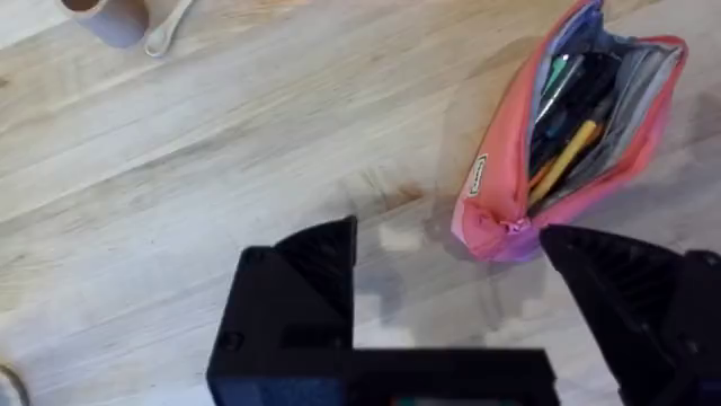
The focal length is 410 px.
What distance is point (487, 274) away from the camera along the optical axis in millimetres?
383

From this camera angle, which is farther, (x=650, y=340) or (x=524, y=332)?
(x=524, y=332)

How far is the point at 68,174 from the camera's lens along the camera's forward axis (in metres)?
0.432

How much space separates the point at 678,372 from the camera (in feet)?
0.429

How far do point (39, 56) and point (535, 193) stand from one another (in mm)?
527

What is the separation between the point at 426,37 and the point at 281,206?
221 millimetres

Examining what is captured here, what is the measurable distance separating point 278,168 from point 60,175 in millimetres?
236

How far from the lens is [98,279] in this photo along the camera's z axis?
420mm

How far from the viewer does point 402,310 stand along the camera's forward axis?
388 millimetres

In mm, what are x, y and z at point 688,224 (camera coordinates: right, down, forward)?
(299, 16, 370)

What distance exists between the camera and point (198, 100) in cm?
42.5

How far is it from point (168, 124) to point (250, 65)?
10.5cm

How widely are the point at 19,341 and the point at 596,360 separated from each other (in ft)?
1.854

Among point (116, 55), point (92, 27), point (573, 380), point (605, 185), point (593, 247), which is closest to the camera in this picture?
point (593, 247)

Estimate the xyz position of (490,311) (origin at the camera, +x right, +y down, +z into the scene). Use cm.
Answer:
(12.3, 9.7, 38.0)

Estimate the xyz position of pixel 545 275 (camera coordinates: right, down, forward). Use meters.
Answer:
(0.173, 0.063, 0.378)

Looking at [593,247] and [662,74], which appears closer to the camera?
[593,247]

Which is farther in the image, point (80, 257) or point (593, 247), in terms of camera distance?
point (80, 257)

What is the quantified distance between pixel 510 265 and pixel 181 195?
0.330 metres

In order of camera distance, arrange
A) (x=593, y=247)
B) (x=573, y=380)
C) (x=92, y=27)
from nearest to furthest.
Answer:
(x=593, y=247)
(x=573, y=380)
(x=92, y=27)

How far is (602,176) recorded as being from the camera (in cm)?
30.8

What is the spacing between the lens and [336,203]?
0.402 m

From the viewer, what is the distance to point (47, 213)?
431 mm
